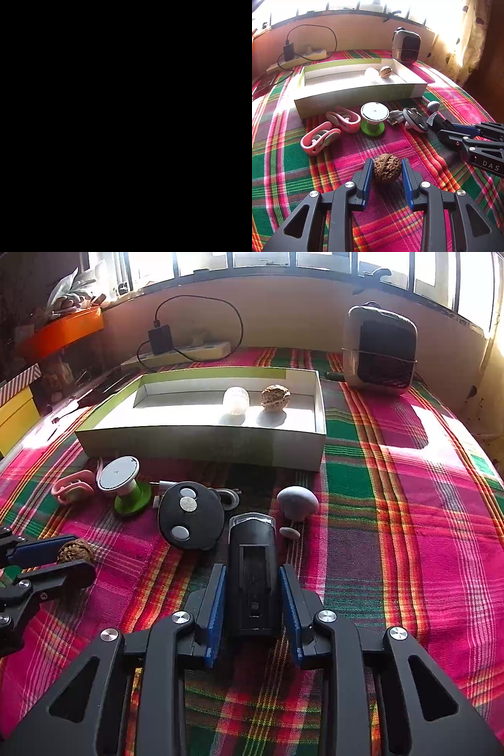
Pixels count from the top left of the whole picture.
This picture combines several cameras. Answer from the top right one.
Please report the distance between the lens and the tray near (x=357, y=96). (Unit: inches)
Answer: 7.1 in
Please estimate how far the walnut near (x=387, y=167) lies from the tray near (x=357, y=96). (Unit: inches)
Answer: 4.7 in
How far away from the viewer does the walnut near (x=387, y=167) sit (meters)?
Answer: 0.105 m
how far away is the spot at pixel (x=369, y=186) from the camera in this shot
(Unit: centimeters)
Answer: 8.8 cm
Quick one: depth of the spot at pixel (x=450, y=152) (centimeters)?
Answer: 15.2 cm
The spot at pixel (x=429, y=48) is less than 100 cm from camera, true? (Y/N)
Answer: Y
